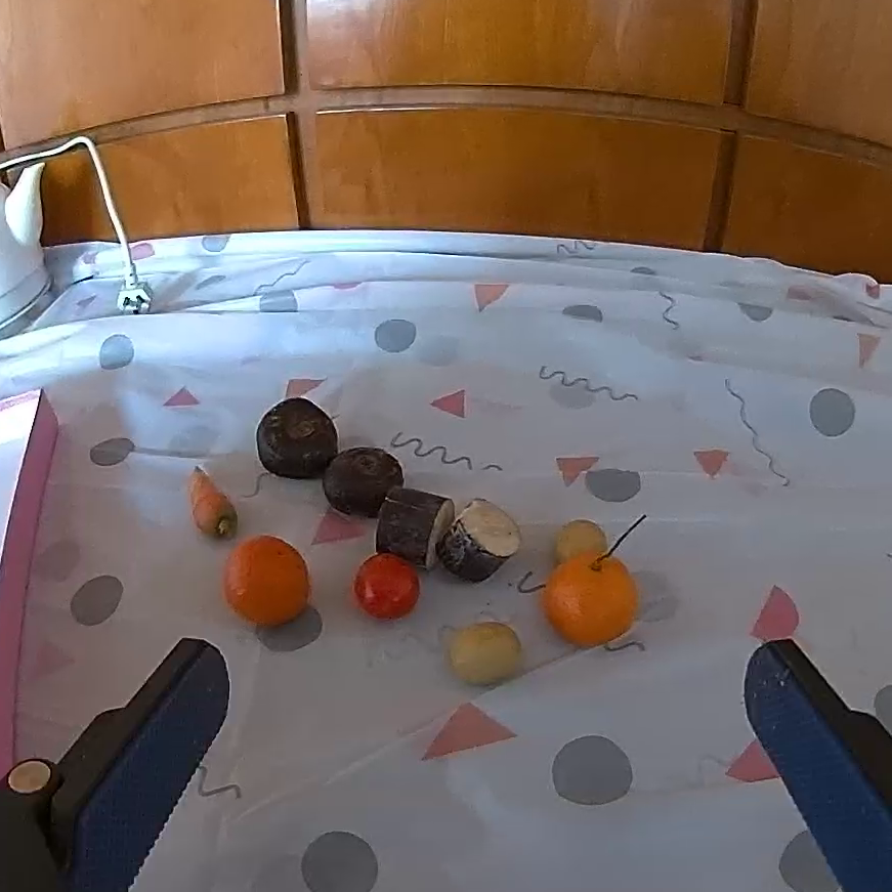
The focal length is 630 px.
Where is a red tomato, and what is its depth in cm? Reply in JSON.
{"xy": [387, 587], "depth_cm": 26.6}
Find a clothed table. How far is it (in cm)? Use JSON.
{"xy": [705, 377], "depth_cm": 39.8}
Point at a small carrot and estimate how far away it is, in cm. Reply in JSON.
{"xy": [213, 505], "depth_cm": 29.9}
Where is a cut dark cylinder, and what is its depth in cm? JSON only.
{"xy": [413, 525], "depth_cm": 28.3}
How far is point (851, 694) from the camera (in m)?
0.240
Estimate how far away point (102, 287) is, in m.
0.542
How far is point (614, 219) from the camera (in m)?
0.542
